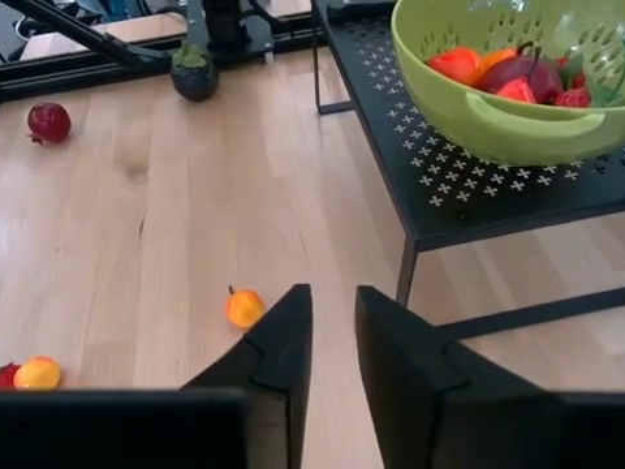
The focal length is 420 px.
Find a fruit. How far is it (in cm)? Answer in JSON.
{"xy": [242, 306], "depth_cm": 35.1}
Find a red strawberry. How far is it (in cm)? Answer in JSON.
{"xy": [576, 98], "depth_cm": 19.6}
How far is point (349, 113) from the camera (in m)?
0.526
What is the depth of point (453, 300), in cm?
36.6
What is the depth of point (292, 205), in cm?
44.7
